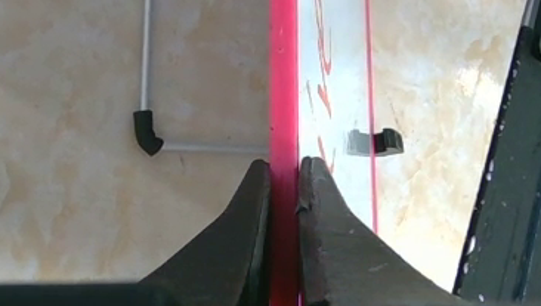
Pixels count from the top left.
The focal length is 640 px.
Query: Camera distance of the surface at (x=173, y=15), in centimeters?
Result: 38.1 centimeters.
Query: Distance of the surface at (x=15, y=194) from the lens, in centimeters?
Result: 32.6 centimeters.
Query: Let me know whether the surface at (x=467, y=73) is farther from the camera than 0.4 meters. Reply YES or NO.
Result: YES.
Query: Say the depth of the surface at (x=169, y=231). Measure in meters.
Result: 0.366 meters.
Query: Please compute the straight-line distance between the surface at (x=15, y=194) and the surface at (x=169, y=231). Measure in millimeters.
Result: 85 millimeters.
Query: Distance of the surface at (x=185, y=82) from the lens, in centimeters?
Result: 38.0 centimeters.
